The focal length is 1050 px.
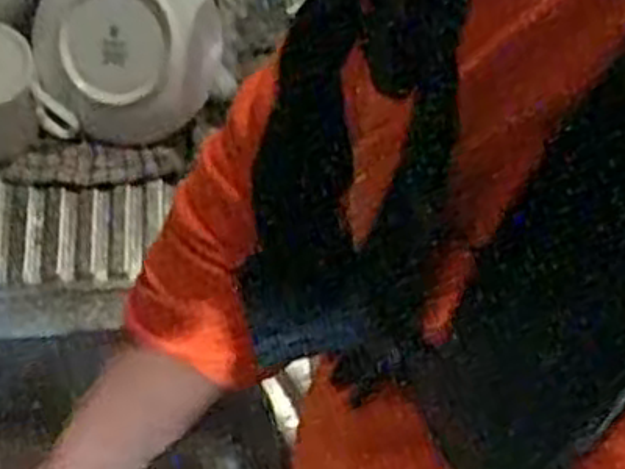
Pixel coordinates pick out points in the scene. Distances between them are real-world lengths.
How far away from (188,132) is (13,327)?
192mm

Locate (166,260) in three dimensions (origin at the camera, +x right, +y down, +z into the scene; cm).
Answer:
(-7.4, 1.3, 52.5)

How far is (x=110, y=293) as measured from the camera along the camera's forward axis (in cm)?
73.1

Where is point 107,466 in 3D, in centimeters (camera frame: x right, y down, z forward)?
(-11.6, 13.1, 57.9)

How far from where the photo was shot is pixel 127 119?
30.30 inches

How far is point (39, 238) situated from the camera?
0.751 metres

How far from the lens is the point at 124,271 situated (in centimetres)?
73.9

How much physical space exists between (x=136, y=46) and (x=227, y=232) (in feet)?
0.965

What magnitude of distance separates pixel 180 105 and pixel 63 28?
100mm

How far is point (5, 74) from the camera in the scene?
747mm

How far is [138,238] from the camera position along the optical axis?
75.3cm

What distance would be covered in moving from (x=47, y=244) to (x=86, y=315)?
0.066 meters

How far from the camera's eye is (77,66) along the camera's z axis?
29.84 inches

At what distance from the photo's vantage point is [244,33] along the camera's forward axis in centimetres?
75.9

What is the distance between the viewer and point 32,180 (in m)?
0.766

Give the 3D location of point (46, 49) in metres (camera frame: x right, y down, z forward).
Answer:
(-0.193, -0.134, 0.755)
